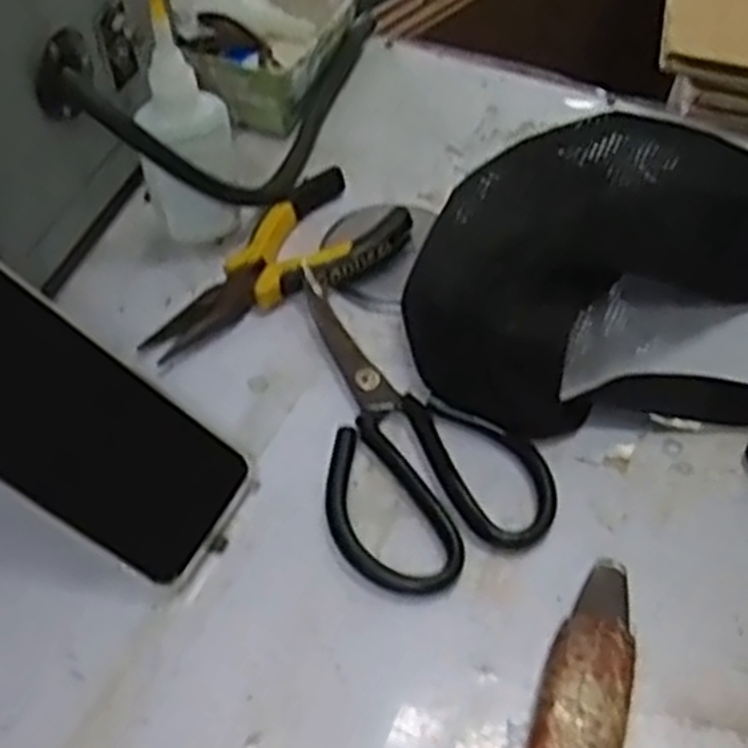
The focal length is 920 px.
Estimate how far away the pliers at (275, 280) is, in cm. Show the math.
Opposite edges: (137, 349), (411, 213)
True size parallel to the image plane ≈ 16.2 cm
Size in the image = √((411 - 137)² + (349 - 213)²) = 306 px
Distance from the camera = focal length · true size / size in the image = 920 · 16.2 / 306 = 48.7 cm
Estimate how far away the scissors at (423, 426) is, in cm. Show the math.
Opposite edges: (304, 293), (556, 494)
True size parallel to the image plane ≈ 15.8 cm
Size in the image = √((556 - 304)² + (494 - 293)²) = 322 px
Distance from the camera = focal length · true size / size in the image = 920 · 15.8 / 322 = 45.1 cm
